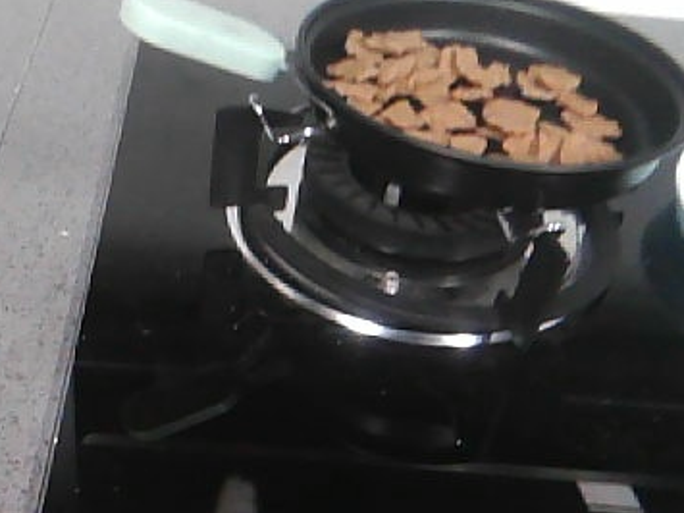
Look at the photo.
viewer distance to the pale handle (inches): 13.6
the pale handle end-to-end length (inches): 2.5
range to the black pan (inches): 16.8
